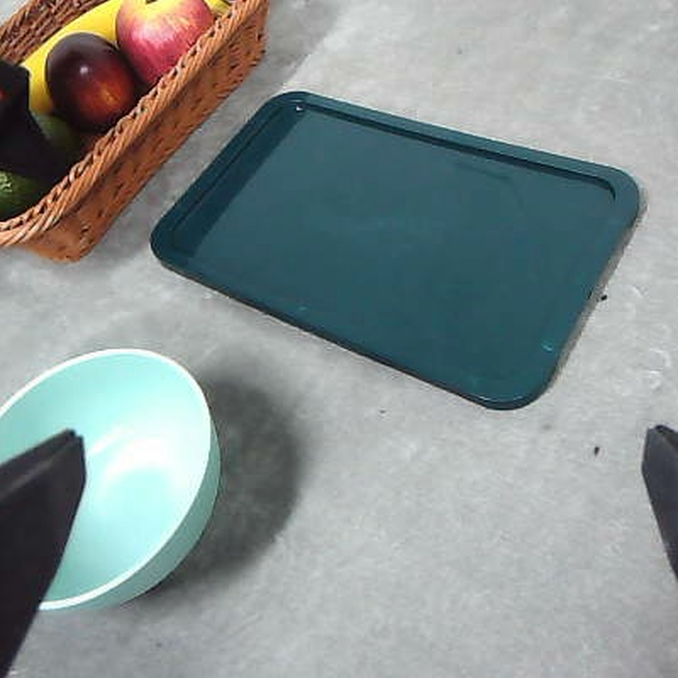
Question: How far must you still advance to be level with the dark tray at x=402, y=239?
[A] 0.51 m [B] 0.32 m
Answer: B

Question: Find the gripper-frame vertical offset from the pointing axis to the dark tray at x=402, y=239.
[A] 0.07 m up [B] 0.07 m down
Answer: B

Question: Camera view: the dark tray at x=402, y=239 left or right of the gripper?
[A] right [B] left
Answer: A

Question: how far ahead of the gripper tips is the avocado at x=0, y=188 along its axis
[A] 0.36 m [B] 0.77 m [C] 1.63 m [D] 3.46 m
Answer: A

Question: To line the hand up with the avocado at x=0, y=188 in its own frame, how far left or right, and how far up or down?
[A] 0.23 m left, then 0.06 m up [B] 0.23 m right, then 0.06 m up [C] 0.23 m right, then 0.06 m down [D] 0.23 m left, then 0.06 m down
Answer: D

